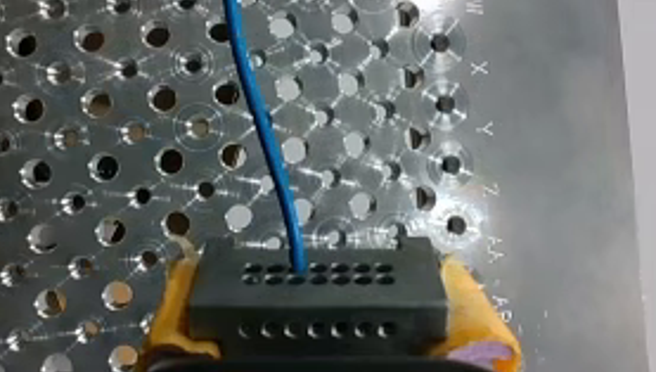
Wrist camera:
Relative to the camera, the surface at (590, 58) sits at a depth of 240 millimetres.
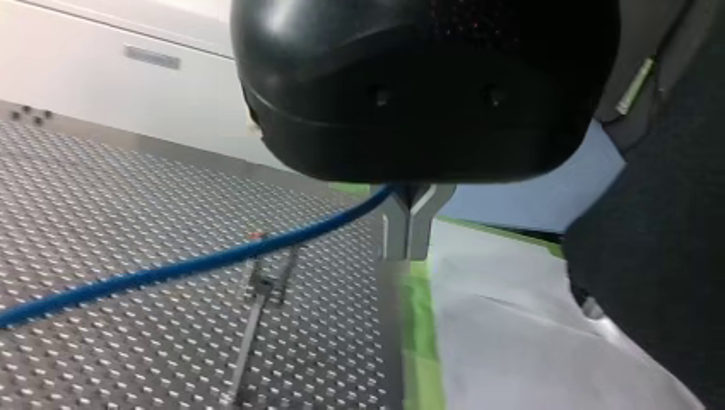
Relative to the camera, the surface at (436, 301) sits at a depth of 650 millimetres.
